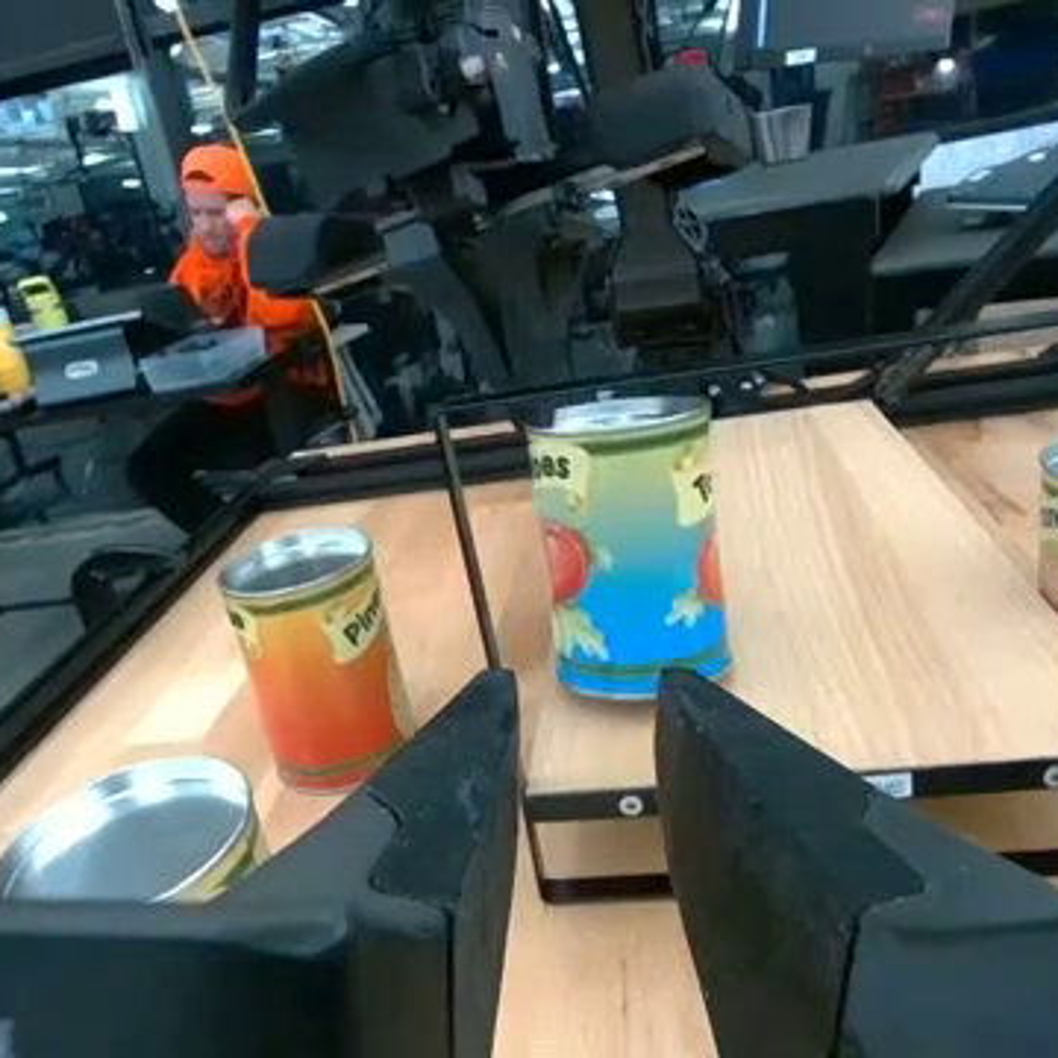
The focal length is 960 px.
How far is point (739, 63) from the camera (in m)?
0.939
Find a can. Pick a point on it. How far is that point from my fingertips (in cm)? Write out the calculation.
Where the fingertips would meet: at (581, 706), depth ≈ 11.0 cm
Can: at (618, 451), depth ≈ 31.3 cm
Ahead = object depth - fingertip depth = 31.3 - 11.0 = 20.3 cm
Right of the fingertips ≈ 3.1 cm
Down from the fingertips ≈ -4.8 cm
Straight-line distance = √(ahead² + right² + down²) = √(20.3² + 3.1² + (-4.8)²) = 21.1 cm
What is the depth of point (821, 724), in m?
0.323
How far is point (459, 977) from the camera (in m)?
0.061
